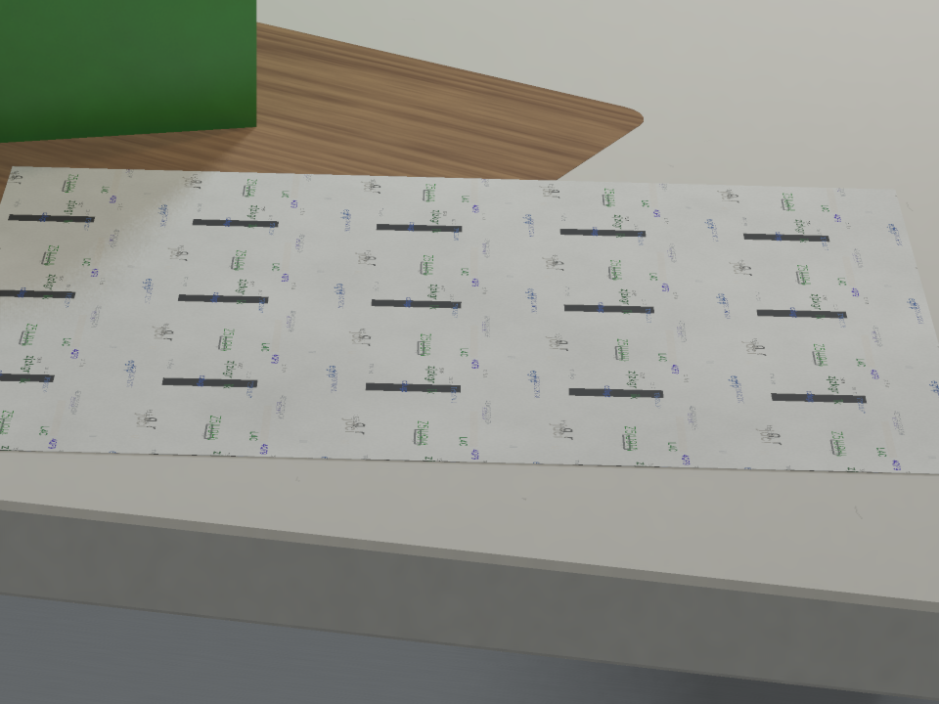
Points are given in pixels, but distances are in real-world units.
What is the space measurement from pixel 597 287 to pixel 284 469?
0.159 m

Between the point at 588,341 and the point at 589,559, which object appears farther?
the point at 588,341

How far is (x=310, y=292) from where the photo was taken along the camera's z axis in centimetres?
108.5

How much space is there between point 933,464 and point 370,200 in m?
0.246

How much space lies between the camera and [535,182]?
3.845ft

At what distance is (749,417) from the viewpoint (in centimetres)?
101.4

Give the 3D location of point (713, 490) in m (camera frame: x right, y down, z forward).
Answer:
(0.068, 0.039, 0.973)

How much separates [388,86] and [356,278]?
17.0cm

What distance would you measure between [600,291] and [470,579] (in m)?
0.178

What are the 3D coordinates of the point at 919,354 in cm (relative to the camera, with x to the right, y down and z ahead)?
(13.6, 0.1, 105.6)

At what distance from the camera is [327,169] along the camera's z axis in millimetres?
1178

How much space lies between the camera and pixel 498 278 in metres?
1.099

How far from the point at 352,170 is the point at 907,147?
195mm

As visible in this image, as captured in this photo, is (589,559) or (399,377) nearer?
(589,559)

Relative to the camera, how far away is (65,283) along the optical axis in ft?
3.566

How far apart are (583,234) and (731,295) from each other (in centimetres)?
6.4

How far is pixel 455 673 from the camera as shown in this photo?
8.438ft

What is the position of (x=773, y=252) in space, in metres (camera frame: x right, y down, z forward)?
(0.098, -0.032, 1.123)

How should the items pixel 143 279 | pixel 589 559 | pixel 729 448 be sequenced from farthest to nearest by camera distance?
1. pixel 143 279
2. pixel 729 448
3. pixel 589 559

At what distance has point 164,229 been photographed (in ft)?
3.698

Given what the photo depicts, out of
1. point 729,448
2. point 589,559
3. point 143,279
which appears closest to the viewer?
point 589,559

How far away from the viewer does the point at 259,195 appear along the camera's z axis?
3.791 feet
